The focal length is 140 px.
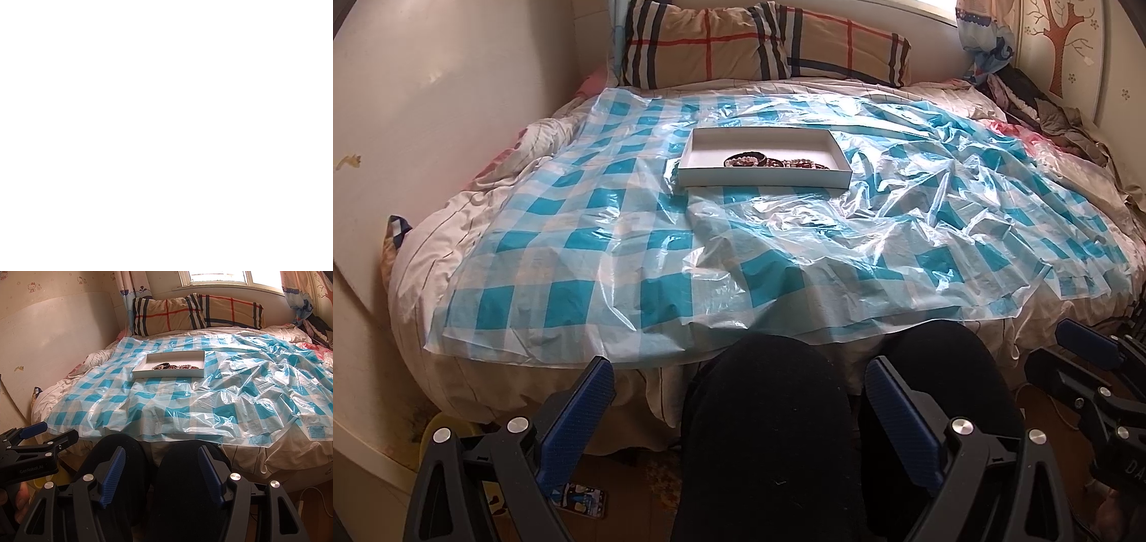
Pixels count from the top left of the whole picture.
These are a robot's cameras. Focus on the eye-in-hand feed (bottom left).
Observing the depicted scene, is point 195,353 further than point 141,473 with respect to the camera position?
Yes

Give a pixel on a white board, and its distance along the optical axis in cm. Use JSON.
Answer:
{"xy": [51, 341], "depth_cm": 66.1}

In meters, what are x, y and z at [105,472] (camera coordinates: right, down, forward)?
(-0.042, 0.045, 0.084)

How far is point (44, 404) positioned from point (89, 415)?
1.135 feet

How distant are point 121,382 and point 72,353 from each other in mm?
661

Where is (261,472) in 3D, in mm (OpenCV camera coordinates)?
(192, 129, 219)

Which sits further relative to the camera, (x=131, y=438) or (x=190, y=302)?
(x=190, y=302)

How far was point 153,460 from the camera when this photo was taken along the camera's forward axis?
30.1cm

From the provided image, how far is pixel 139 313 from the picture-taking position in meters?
1.09

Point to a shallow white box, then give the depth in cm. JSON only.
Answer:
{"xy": [142, 373], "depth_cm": 56.8}

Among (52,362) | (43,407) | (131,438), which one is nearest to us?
(131,438)

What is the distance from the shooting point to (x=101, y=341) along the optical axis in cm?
115.1

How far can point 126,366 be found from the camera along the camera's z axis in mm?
685

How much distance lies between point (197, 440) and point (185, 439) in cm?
2.6

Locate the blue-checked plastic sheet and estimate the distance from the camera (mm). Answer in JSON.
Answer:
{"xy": [231, 409], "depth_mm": 322}

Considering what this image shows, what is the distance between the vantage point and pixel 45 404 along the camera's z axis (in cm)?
50.7

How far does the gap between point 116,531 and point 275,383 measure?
0.57 metres

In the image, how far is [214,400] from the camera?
0.36m

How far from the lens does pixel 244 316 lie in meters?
0.93

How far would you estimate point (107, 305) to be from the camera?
1150mm
